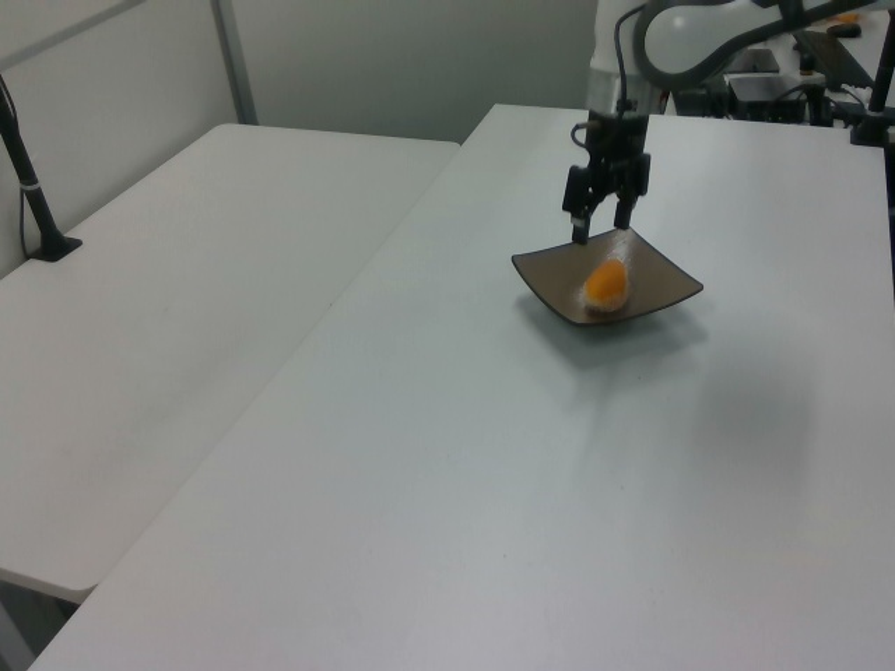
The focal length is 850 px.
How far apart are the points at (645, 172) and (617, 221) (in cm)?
7.6
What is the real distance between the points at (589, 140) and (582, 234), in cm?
11.8
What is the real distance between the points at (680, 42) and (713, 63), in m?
0.04
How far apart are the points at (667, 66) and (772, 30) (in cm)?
10.6
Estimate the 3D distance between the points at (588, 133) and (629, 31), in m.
0.14
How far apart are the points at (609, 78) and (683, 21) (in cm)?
15.3
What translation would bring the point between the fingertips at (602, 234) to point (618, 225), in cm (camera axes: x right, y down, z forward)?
2.8, -1.5, 2.9
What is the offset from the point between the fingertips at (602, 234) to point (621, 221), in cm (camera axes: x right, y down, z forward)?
3.1, -2.0, 2.4
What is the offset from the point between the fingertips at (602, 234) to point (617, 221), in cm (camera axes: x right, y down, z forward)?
2.6, -2.1, 2.9
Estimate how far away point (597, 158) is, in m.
1.07
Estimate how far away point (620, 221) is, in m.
1.17
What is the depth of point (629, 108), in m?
1.03
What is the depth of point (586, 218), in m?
1.10
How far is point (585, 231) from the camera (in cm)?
110.4
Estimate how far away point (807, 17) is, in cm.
83.8
